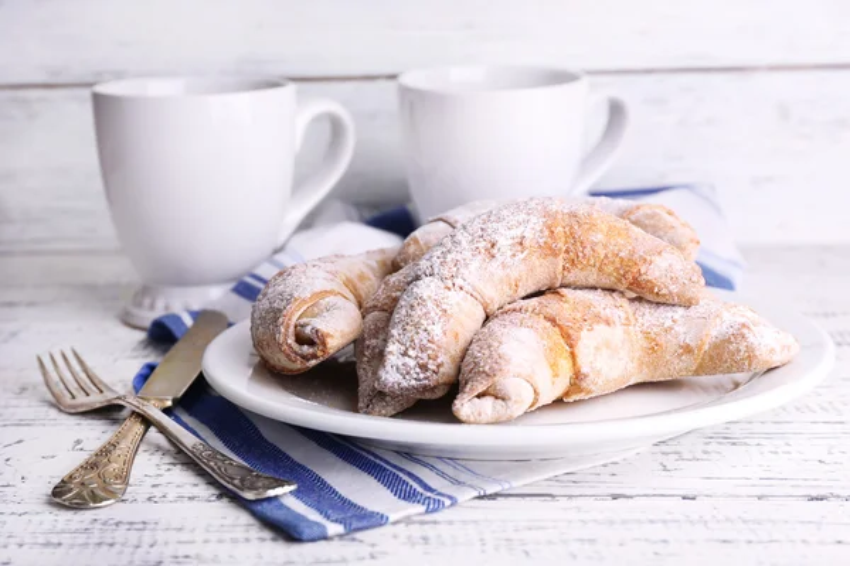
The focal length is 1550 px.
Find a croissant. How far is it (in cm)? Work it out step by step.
Position in the image: (506, 278)
Edge pixels: (361, 348), (645, 232)
Size in the image = sqrt((645 - 361)^2 + (348 - 232)^2) = 307 px
True size: about 12.5 cm
Distance from the camera = focal length * true size / size in the image = 1550 * 12.5 / 307 = 63.1 cm
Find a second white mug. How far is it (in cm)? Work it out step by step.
Position in the image: (207, 178)
Edge pixels: (125, 309), (295, 94)
Size in the image = sqrt((295 - 125)^2 + (309 - 94)^2) = 274 px
True size: about 14.7 cm
Distance from the camera = focal length * true size / size in the image = 1550 * 14.7 / 274 = 83.2 cm
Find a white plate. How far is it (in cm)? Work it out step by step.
Position in the image: (531, 429)
Edge pixels: (230, 399), (829, 370)
Size in the image = sqrt((829 - 230)^2 + (399 - 370)^2) = 600 px
True size: about 23.6 cm
Distance from the camera = focal length * true size / size in the image = 1550 * 23.6 / 600 = 61.0 cm
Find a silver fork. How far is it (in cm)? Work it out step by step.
Position in the image: (194, 447)
Edge pixels: (44, 382), (285, 493)
Size in the image = sqrt((285 - 44)^2 + (493 - 382)^2) = 265 px
True size: about 10.8 cm
Distance from the camera = focal length * true size / size in the image = 1550 * 10.8 / 265 = 63.2 cm
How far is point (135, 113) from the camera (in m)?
0.798
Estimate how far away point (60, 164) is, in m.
1.006
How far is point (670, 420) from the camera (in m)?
0.578
